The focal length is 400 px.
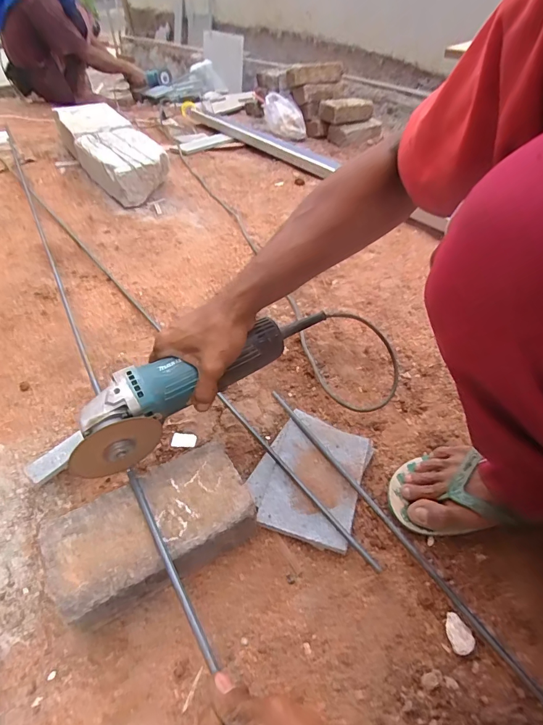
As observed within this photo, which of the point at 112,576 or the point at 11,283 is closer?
the point at 112,576

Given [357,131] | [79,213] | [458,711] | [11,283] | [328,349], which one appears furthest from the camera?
[357,131]

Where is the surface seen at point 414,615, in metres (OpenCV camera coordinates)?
(0.155, 0.273, 0.430)

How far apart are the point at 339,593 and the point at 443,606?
0.112 meters

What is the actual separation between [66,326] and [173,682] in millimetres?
572

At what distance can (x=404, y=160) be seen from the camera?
36.5 centimetres

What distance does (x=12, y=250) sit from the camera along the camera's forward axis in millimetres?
916

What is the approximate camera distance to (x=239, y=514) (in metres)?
0.434

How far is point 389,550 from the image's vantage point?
18.64 inches

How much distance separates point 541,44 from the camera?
8.60 inches

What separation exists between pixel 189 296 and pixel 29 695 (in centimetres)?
62.3

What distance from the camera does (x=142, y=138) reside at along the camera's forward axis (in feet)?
3.858

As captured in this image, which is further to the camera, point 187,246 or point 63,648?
point 187,246

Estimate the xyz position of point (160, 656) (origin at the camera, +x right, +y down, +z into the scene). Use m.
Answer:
(-0.112, 0.295, 0.401)

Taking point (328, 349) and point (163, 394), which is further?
point (328, 349)

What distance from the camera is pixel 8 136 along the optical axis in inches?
60.08

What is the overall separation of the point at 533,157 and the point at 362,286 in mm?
696

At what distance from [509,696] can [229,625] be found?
279mm

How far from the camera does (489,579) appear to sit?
442 millimetres

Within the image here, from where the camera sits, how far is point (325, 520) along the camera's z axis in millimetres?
476

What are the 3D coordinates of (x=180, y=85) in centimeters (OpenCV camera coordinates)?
(-51.7, -157.3, 226.5)

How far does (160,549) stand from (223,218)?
90.3 centimetres

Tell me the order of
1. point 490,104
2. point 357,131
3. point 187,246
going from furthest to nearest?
point 357,131 → point 187,246 → point 490,104
